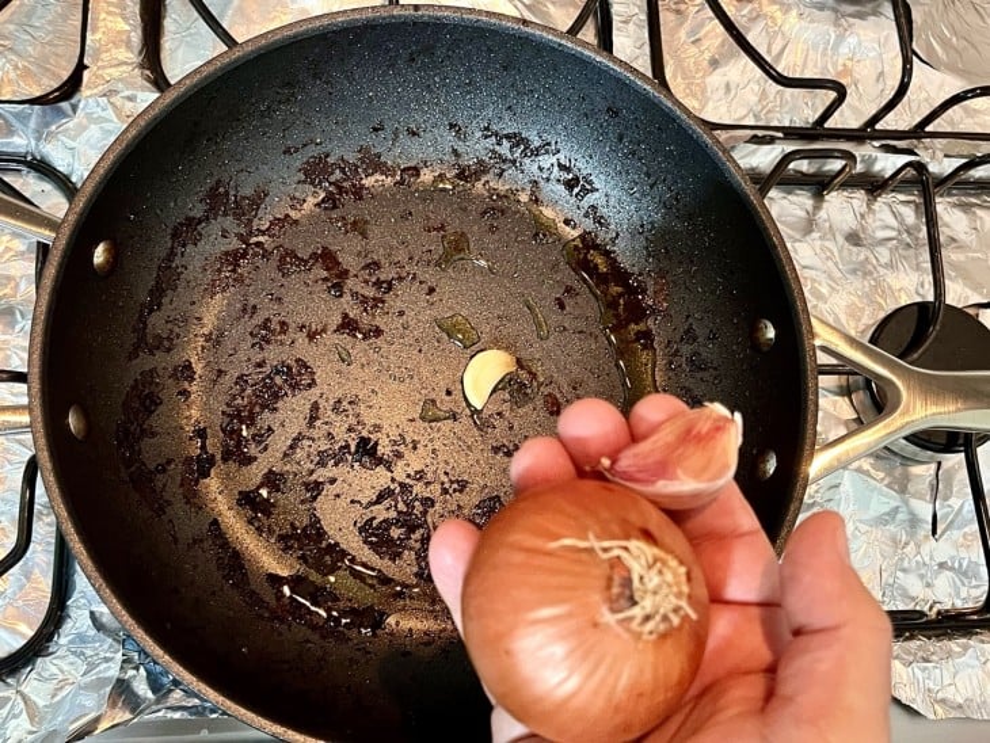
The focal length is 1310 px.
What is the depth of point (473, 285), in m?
0.562
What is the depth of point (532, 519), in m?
0.393
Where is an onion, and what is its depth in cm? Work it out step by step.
Pixel: (583, 610)
Opposite edges: (551, 486), (619, 738)
Size in the image = √((619 − 551)² + (738 − 486)²) = 261 px
Physical size ≈ 7.6 cm
Depth = focal length × physical size ÷ size in the image = 1310 × 7.6 ÷ 261 = 38.1 cm
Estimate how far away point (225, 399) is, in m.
0.536
